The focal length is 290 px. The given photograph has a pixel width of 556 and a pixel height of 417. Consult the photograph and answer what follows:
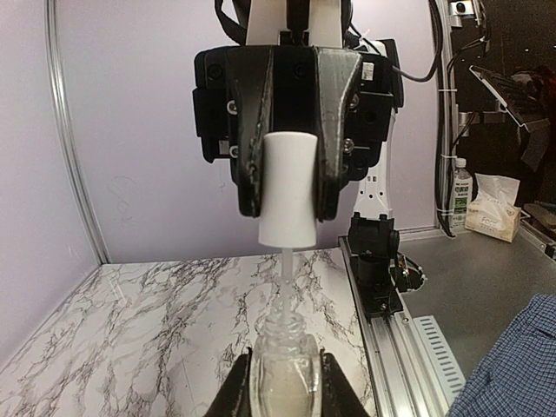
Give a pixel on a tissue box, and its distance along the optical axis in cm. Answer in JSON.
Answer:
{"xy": [494, 213], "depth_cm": 61.1}

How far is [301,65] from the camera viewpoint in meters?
0.117

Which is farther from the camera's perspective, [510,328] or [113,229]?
[113,229]

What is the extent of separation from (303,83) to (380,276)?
46.1 centimetres

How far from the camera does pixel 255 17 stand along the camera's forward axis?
0.437 ft

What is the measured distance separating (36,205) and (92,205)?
0.205 metres

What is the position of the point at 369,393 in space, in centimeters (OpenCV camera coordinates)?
(11.2, 23.4, 32.2)

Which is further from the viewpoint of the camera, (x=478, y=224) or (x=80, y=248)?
(x=80, y=248)

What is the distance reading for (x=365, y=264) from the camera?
1.693 ft

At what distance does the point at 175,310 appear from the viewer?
1.788ft

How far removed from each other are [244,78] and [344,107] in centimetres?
3.8

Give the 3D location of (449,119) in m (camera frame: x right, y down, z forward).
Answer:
(0.406, -0.231, 0.614)

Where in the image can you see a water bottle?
(460, 194)

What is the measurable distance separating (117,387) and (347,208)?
0.635 m

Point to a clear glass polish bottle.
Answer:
[286, 376]

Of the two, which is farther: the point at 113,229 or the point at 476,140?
the point at 113,229

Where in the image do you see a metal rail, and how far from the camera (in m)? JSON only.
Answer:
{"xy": [408, 348], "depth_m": 0.383}

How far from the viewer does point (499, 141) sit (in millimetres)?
633

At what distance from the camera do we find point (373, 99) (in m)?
0.136

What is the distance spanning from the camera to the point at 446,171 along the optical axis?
0.659 m

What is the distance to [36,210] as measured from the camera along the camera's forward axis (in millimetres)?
568
